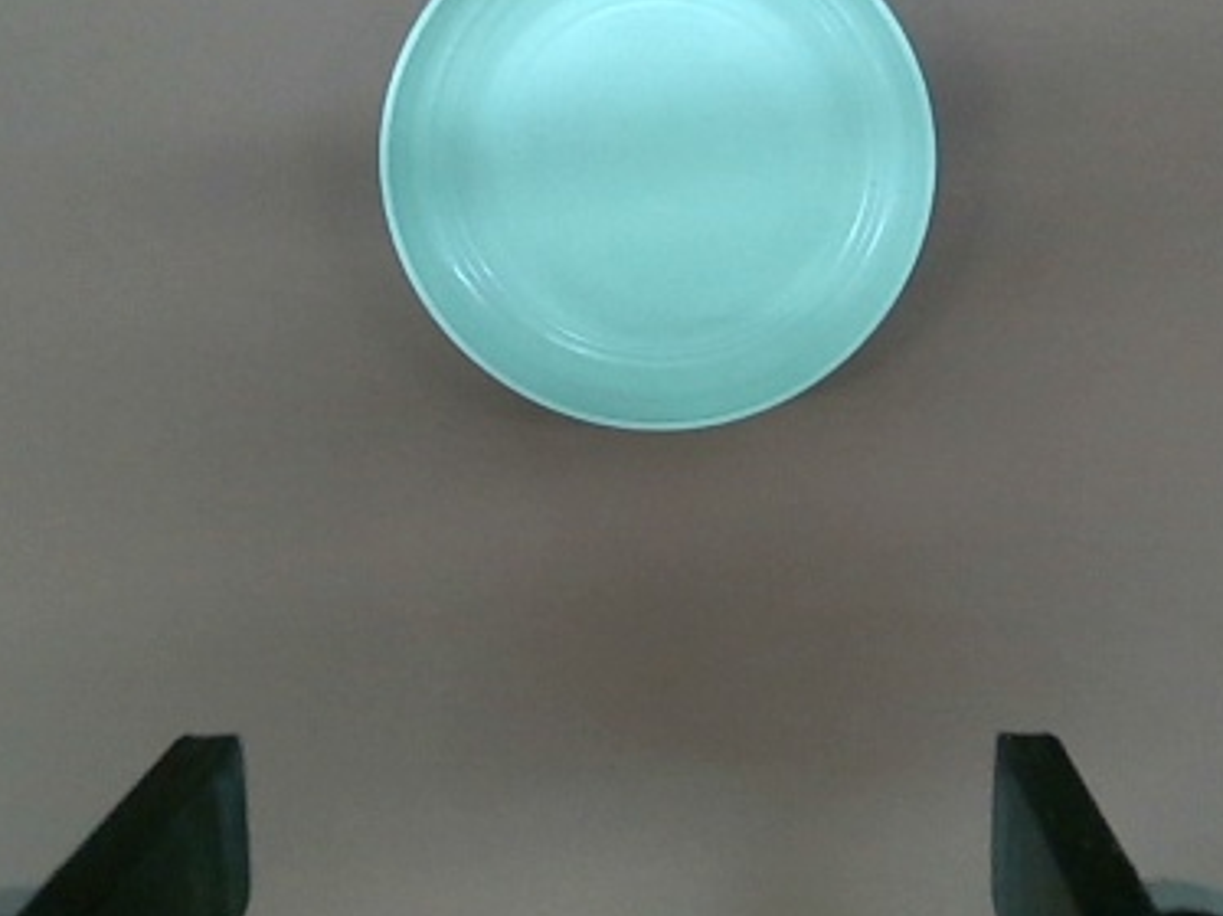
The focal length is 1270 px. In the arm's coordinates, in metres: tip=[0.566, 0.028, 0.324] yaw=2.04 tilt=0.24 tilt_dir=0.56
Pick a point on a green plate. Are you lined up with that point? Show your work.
Green plate: pixel (662, 119)
Spot straight below the gripper: (654, 167)
Gap right in the picture: about 0.004 m
Gap up in the picture: about 0.018 m
Picture right, in the arm's axes = (cos(yaw), sin(yaw)) = (cos(2.04), sin(2.04)) = (-0.452, 0.892)
Picture up, in the arm's axes = (-sin(yaw), cos(yaw)) = (-0.892, -0.452)
Move = gap right * picture right + gap up * picture up = 0.004 * (-0.452, 0.892) + 0.018 * (-0.892, -0.452) = (-0.018, -0.005) m
Goal = tip + move = (0.566, 0.028) + (-0.018, -0.005) = (0.548, 0.023) m
Length of the move = sqrt((-0.018)^2 + (-0.005)^2) = 0.019 m
Lined up (within 0.02 m)? 0.019 < 0.02, so yes
